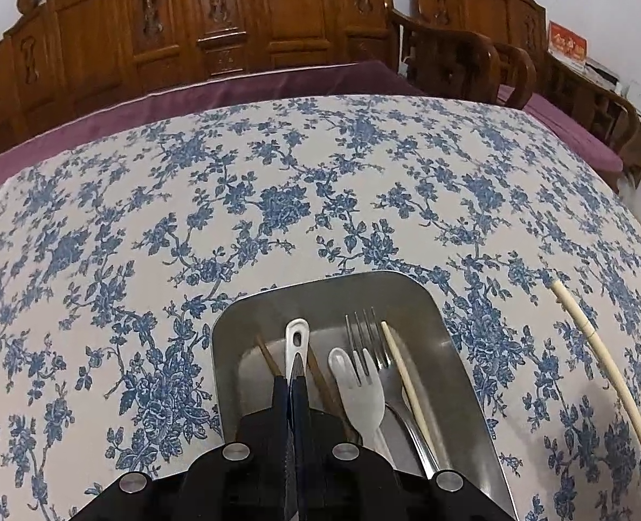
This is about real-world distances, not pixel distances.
est. distance the spot at column 102, row 465 to the spot at column 528, row 312: 34.4 centimeters
the spot at column 150, row 491 distance from the spot at column 94, row 282: 25.3 centimeters
the spot at column 150, row 491 camera distance: 5.5 centimeters
the spot at column 102, row 465 camera distance: 14.7 centimeters
the spot at column 528, row 312 depth estimate: 24.1 centimeters
the spot at column 94, row 282 camera distance: 24.6 centimeters
